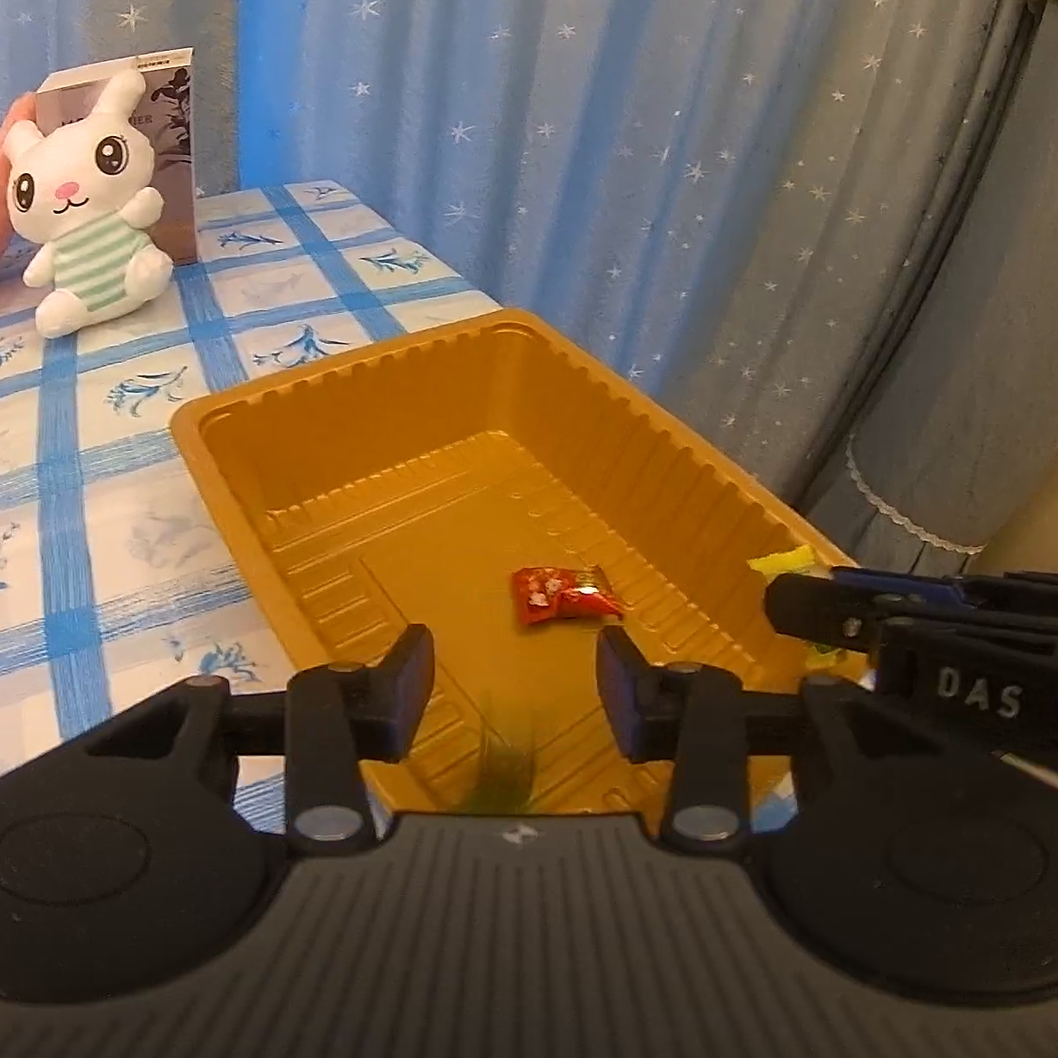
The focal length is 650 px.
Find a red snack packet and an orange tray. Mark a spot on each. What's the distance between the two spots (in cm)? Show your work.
Red snack packet: pixel (563, 594), depth ~ 28.3 cm
Orange tray: pixel (329, 421), depth ~ 31.0 cm
Offset across the image ~ 13.9 cm
Depth offset = 31.0 - 28.3 = 2.7 cm
Total distance = sqrt(offset across the image**2 + depth offset**2) = sqrt(13.9**2 + 2.7**2) = 14.2 cm
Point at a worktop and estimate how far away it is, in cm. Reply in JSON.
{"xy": [19, 473], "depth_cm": 29.1}
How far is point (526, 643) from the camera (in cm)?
28.3
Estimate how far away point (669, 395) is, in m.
1.177
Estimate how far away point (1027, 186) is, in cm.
65.4
